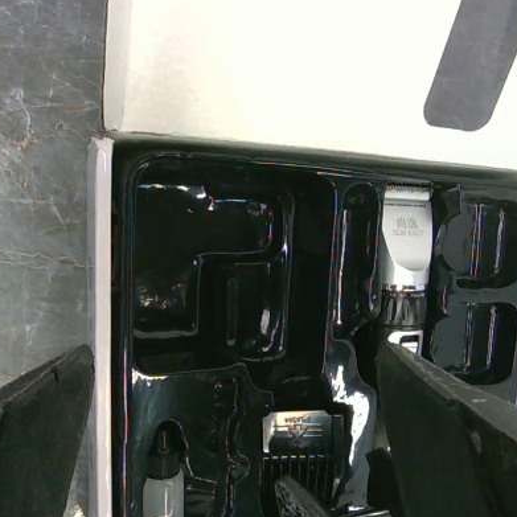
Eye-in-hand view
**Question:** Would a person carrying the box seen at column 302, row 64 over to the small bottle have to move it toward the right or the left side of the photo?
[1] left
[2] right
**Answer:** 1

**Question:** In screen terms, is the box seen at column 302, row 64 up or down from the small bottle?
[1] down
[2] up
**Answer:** 2

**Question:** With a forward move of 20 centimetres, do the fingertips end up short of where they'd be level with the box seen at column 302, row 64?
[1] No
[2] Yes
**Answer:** 1

